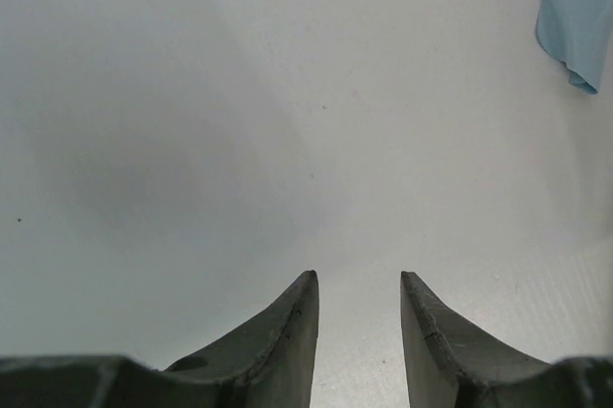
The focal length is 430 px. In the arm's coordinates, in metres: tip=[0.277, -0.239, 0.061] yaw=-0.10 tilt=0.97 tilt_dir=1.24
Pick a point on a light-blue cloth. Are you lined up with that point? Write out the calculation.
Light-blue cloth: at (579, 12)
Going straight down, the gripper lands at: (323, 275)
Offset right in the image ≈ 0.136 m
Offset up in the image ≈ 0.139 m
Image right, in the arm's axes = (cos(yaw), sin(yaw)) = (cos(-0.10), sin(-0.10)) = (0.995, -0.100)
Image up, in the arm's axes = (-sin(yaw), cos(yaw)) = (0.100, 0.995)
Move = offset right * image right + offset up * image up = 0.136 * (0.995, -0.100) + 0.139 * (0.100, 0.995) = (0.149, 0.125) m
Goal = tip + move = (0.277, -0.239) + (0.149, 0.125) = (0.426, -0.114) m
Length of the move = sqrt(0.149^2 + 0.125^2) = 0.194 m
Lined up (within 0.02 m)? 0.194 >= 0.02, so no
